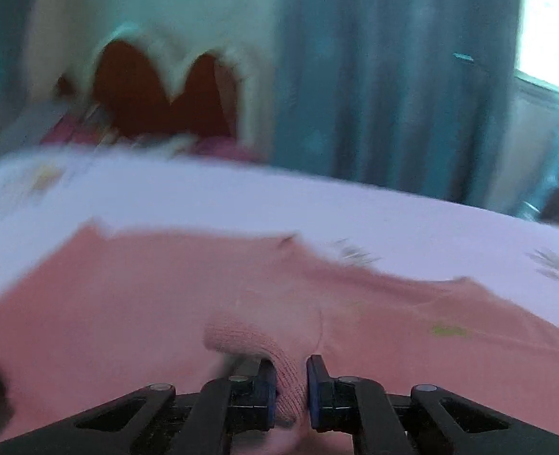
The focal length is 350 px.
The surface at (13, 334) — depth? 8.1 in or so.
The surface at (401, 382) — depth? 7.5 in or so.
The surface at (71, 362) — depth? 7.8 in or so.
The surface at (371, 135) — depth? 48.8 in or so.
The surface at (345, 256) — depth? 12.9 in or so.
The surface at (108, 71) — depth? 64.0 in or so.
